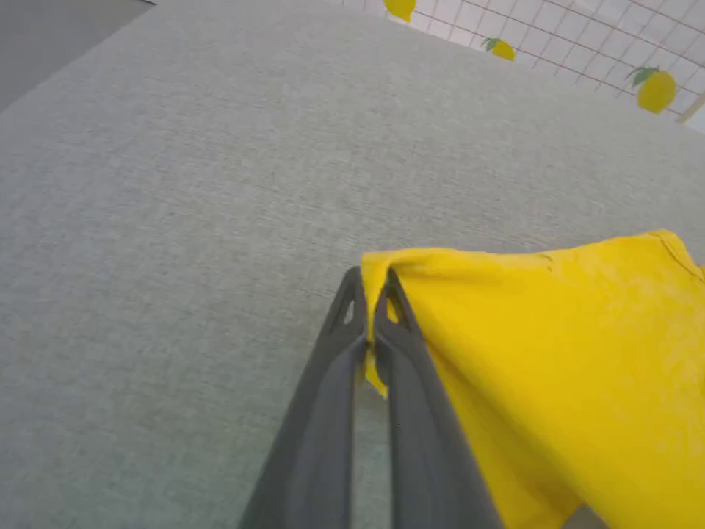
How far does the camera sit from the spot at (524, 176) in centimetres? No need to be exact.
22 centimeters.
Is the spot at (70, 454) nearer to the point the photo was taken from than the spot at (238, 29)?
Yes.
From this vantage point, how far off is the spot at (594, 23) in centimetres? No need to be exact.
66 centimeters.
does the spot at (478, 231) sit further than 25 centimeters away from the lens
No.
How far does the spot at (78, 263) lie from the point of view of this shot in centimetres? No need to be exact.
16 centimeters.
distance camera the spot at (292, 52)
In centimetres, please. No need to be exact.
26 centimeters.
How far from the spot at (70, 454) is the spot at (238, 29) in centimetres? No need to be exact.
29 centimeters.
